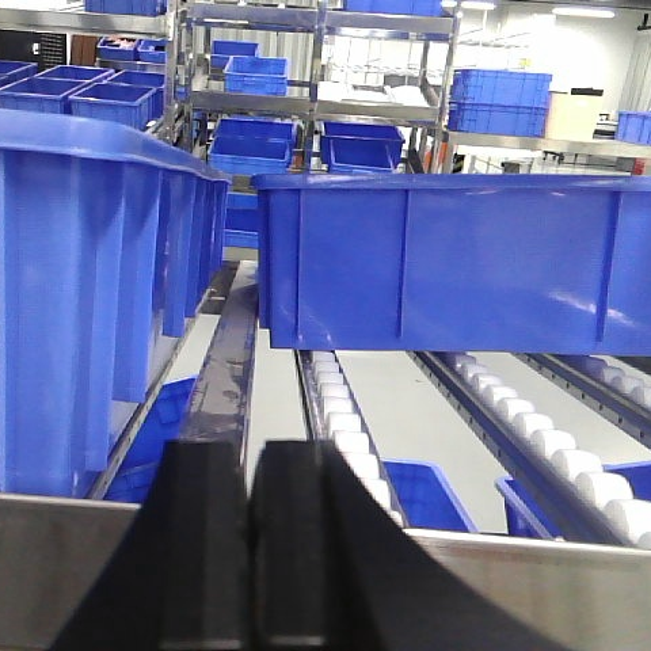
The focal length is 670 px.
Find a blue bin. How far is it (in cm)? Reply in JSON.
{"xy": [540, 251], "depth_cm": 61.8}
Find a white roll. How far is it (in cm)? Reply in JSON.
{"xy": [634, 518], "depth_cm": 32.6}
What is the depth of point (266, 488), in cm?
9.7
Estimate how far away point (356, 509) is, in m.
0.091
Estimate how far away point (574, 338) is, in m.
0.634
